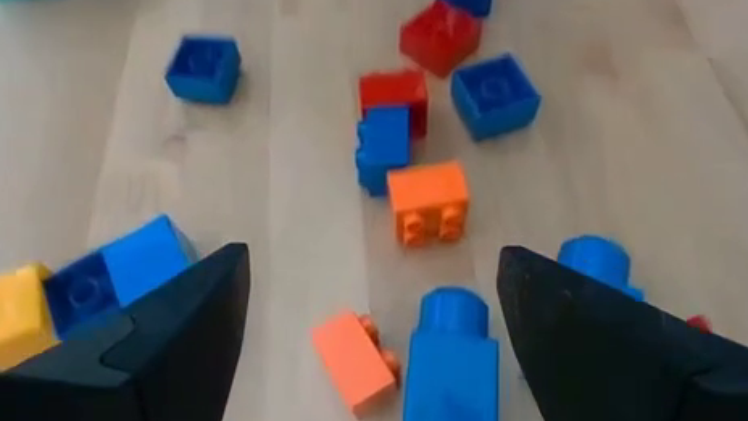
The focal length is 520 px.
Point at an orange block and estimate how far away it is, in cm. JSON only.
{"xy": [431, 204], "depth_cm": 21.6}
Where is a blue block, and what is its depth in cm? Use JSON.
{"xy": [450, 371], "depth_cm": 18.3}
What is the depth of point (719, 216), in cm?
22.9
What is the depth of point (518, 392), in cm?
20.5
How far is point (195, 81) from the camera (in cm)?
28.1
